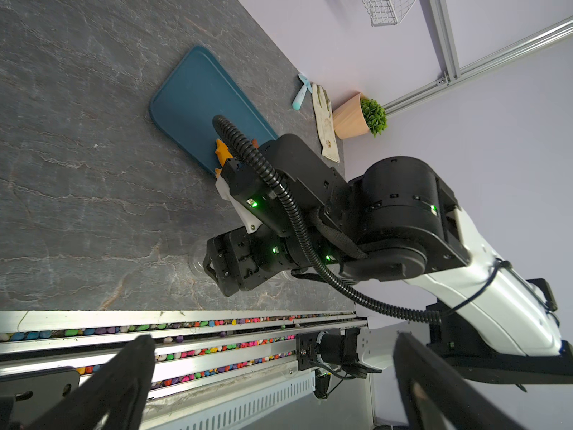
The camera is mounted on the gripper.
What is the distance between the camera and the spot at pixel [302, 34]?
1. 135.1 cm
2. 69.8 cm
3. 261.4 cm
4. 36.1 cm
2.

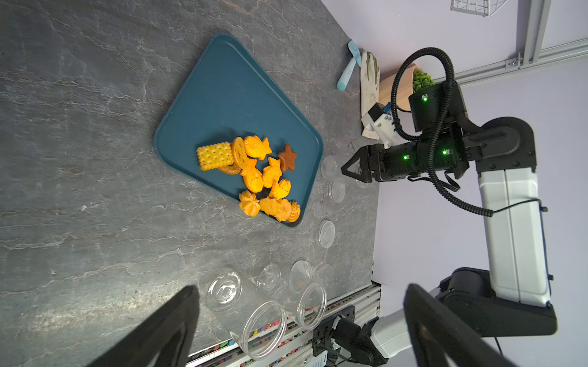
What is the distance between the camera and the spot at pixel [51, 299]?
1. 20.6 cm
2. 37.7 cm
1.

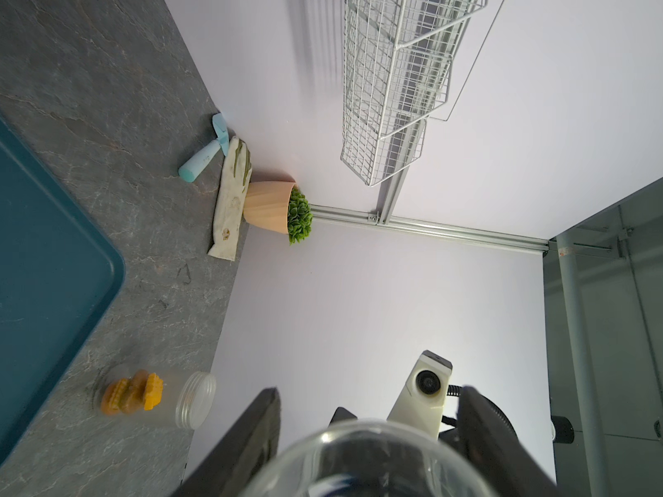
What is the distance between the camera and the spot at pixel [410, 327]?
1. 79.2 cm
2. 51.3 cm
1.

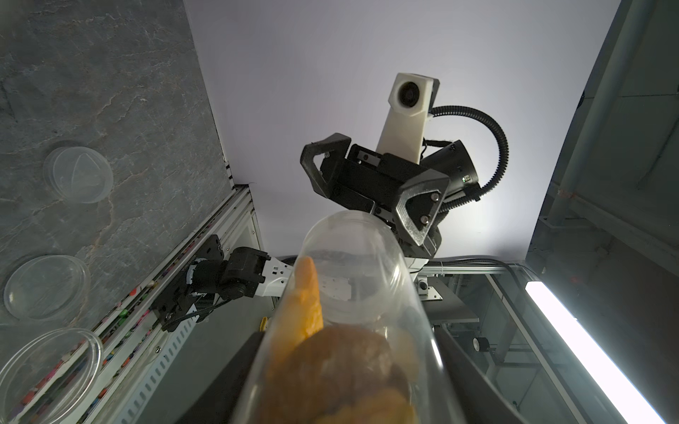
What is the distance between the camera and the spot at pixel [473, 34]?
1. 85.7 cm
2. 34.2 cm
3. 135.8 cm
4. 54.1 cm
4.

